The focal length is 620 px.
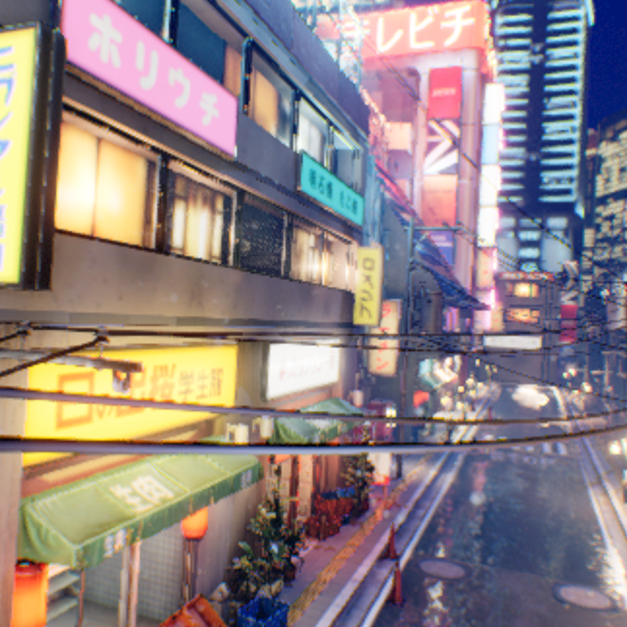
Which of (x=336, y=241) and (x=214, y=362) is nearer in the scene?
(x=214, y=362)

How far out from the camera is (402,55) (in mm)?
53497

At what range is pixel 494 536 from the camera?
18.8 meters

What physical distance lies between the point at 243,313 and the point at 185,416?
2562mm

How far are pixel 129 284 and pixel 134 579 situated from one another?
15.5 feet

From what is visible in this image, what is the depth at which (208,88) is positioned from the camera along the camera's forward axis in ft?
33.3

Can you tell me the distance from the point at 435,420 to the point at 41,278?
395 cm

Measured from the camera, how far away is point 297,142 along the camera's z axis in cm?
1623

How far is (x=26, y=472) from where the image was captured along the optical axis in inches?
290

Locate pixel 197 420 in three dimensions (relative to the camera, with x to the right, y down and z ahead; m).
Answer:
(-2.09, 1.88, 10.95)

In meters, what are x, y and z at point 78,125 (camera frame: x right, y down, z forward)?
(-3.26, -2.61, 8.33)

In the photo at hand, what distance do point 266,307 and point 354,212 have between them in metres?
6.86

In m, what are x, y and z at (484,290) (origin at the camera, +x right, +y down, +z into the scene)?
(14.04, -2.01, 52.69)

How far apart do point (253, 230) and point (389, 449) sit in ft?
38.4

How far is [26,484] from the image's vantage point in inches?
291

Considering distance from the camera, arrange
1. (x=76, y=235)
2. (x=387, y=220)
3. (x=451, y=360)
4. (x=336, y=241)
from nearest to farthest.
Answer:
(x=76, y=235) < (x=336, y=241) < (x=387, y=220) < (x=451, y=360)

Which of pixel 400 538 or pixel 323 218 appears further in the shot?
pixel 400 538

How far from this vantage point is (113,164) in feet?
29.9

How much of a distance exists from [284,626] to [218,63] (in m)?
11.0

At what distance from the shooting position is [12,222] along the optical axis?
18.7 feet

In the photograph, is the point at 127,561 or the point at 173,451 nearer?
the point at 173,451

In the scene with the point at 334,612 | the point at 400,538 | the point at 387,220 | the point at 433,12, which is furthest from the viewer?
the point at 433,12

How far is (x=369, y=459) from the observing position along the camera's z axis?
21.1 metres
